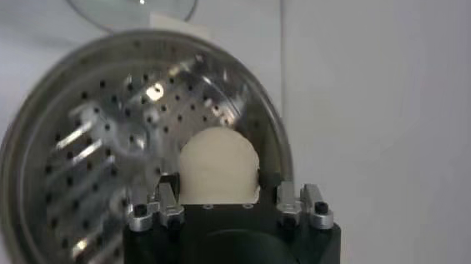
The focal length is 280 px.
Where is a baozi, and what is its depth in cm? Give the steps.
Location: (219, 164)
Edge pixels: (180, 165), (258, 165)
Span in pixels = 258 - 180 = 78 px
Physical span ~ 6.8 cm
Depth = focal length * physical span / span in pixels = 280 * 6.8 / 78 = 24.4 cm
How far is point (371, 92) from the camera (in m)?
0.455
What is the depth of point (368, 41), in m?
0.475
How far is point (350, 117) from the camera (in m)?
0.484
